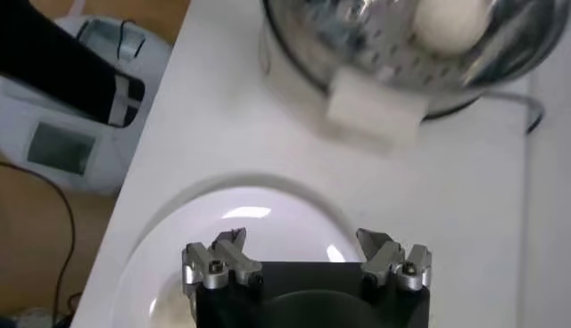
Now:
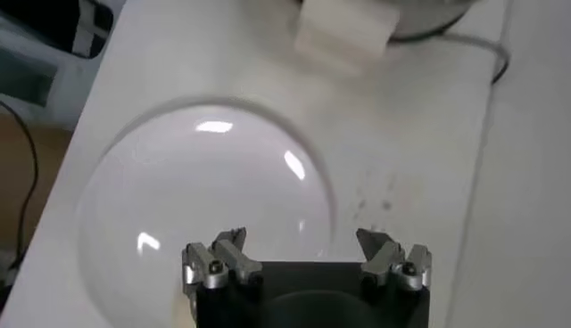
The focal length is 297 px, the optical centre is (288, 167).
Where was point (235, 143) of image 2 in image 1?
[266, 221]
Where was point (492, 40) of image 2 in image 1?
[521, 93]
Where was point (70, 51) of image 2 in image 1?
[107, 122]
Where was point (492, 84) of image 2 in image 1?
[528, 133]
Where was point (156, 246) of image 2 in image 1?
out of view
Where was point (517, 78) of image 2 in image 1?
[555, 127]
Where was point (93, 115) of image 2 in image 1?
[128, 203]
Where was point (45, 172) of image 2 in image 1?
[81, 234]
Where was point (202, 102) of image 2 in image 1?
[232, 182]
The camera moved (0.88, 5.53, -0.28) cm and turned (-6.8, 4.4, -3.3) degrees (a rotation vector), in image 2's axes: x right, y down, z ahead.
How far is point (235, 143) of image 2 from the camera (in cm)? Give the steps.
In image 1: (266, 221)
Lens distortion: small
With the camera's turn undone = (266, 221) rotated by (6.8, -4.4, 3.3) degrees = (241, 184)
Shift in y = 184 - 143 = 41 px
Pixels from centre = 184 - 167 = 17 px
Depth = (focal length * move down - pixels from centre * move ahead) / shift = (297 * 5.53 - 17 * (-0.28)) / 41 = (1642.41 - (-4.76)) / 41 = 1647.17 / 41 = 40.2 cm
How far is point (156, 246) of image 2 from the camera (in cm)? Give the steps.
In image 1: out of view, so can't triangulate
Depth by eye: about 37.8 cm
